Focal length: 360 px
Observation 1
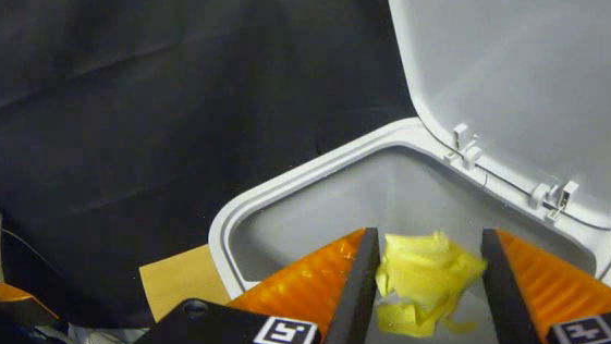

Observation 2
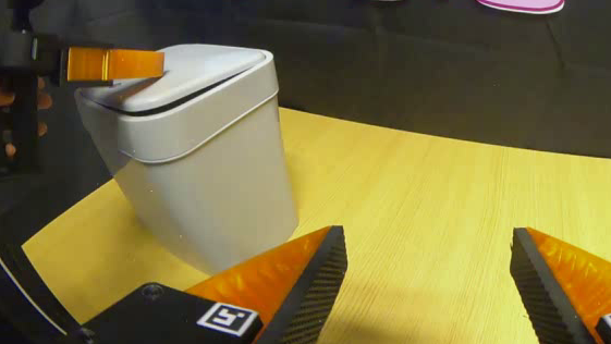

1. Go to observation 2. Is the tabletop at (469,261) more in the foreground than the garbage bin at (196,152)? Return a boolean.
False
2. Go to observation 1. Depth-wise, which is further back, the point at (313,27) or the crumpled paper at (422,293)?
The point at (313,27).
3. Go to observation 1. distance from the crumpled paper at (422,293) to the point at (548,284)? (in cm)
5.0 cm.
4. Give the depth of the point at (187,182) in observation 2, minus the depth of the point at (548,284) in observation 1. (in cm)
26.0 cm.
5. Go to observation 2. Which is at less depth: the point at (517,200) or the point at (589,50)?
The point at (589,50).
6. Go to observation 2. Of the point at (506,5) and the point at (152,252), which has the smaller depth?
The point at (506,5).
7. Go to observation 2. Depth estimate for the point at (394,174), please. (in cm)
62.3 cm.
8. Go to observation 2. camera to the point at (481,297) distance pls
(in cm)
39.4 cm.
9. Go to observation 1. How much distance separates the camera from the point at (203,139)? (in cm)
111.0 cm.
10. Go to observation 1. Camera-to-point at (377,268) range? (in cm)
13.4 cm.
